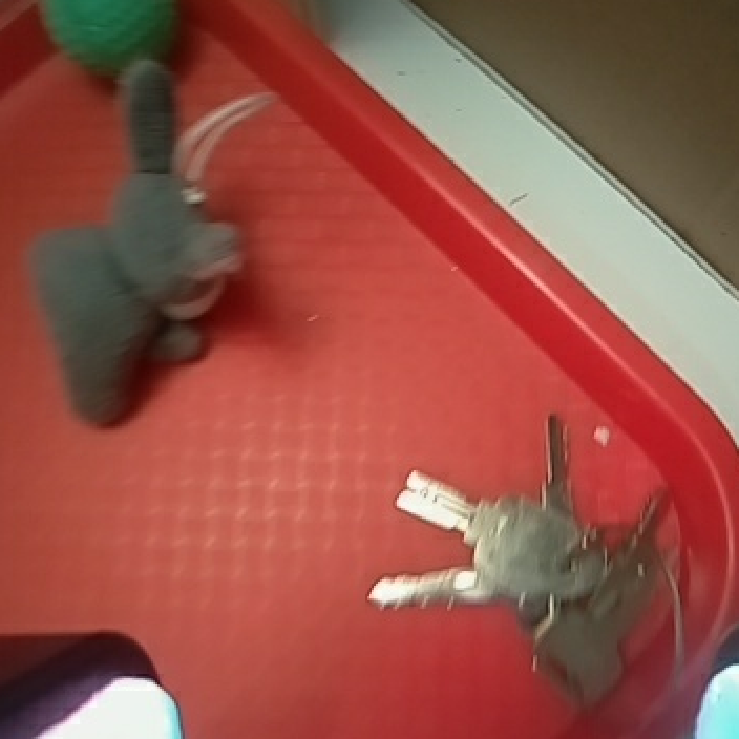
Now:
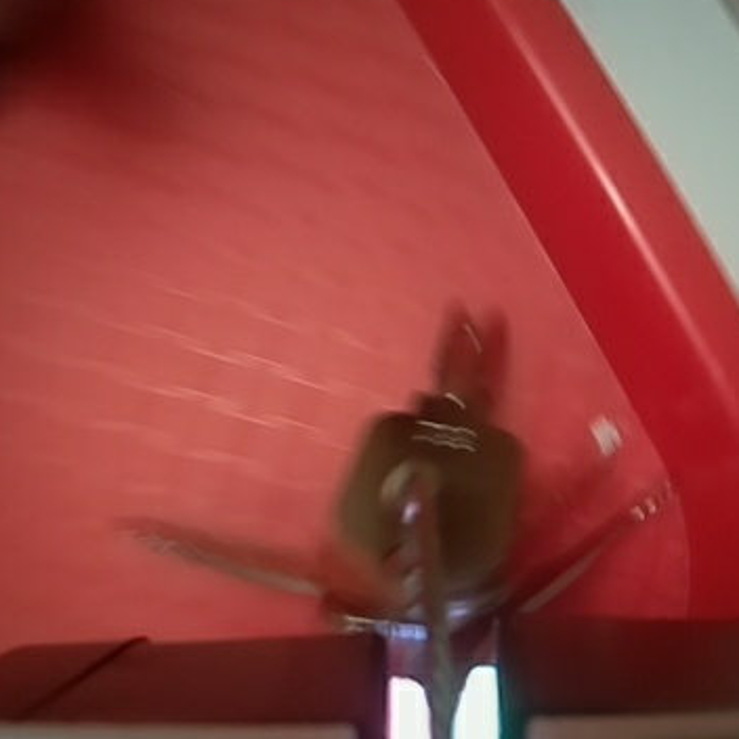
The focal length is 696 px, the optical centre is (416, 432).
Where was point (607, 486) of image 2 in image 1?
[614, 468]
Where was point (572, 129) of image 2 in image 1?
[541, 290]
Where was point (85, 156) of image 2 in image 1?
[270, 368]
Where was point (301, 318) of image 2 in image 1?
[419, 426]
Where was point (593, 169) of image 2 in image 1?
[558, 308]
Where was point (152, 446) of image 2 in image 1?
[359, 519]
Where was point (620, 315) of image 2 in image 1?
[594, 379]
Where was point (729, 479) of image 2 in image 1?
[677, 451]
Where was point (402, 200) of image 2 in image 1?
[455, 345]
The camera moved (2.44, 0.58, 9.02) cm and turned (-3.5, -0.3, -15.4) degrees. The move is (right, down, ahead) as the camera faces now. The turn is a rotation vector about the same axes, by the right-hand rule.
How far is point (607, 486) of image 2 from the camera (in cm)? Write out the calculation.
In image 1: (614, 468)
Lens distortion: small
Without the rotation = (614, 468) rotated by (3.5, 0.3, 15.4) degrees = (606, 478)
Disparity in y = 478 − 486 = -8 px, too small to triangulate
Estimated depth ≈ 11.9 cm
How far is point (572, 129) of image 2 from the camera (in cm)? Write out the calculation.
In image 1: (541, 290)
Lens distortion: small
Without the rotation = (541, 290) rotated by (3.5, 0.3, 15.4) degrees = (586, 285)
Disparity in y = 285 − 129 = 156 px
Pixels from centre = 285 − 432 = -147 px
Depth = (focal length × move down − pixels from centre × move ahead) / disparity = (696 × 0.58 − (-147) × 9.02) / 156 = (403.68 − (-1325.94)) / 156 = 1729.62 / 156 = 11.1 cm
